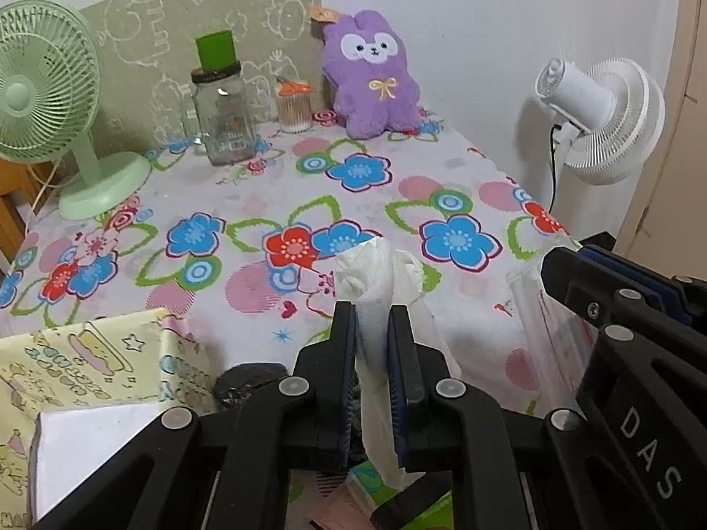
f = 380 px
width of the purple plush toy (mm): 122
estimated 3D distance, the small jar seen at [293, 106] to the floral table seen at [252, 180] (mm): 156
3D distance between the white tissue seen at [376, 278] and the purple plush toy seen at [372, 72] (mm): 477
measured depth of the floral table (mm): 483
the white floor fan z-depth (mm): 632
